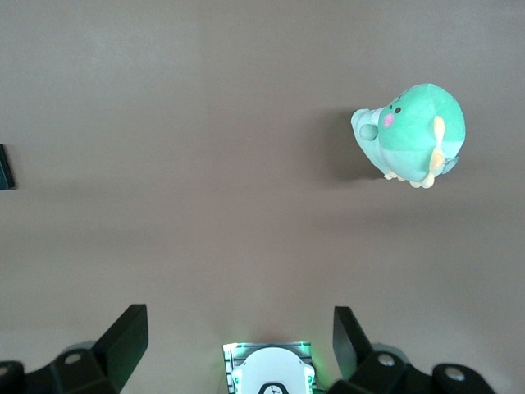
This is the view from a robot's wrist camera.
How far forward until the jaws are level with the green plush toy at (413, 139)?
238 mm
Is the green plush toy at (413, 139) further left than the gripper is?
no
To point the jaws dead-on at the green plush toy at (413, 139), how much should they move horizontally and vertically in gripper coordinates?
196 mm to the right, 106 mm up
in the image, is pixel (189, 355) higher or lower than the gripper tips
lower
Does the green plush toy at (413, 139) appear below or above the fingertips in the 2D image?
above
